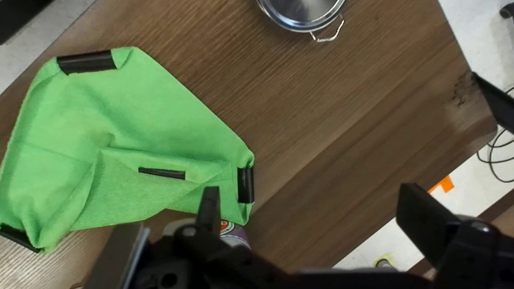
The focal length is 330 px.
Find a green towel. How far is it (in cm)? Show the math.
Pixel: (112, 122)
Edge pixels: (2, 161), (230, 129)
Size in the image = sqrt((230 - 2)^2 + (161 - 129)^2) = 230 px
Actual size ≈ 23.4 cm
Depth = focal length * actual size / size in the image = 330 * 23.4 / 230 = 33.6 cm
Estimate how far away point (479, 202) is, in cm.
149.2
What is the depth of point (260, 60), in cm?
35.1
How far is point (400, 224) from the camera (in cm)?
16.0
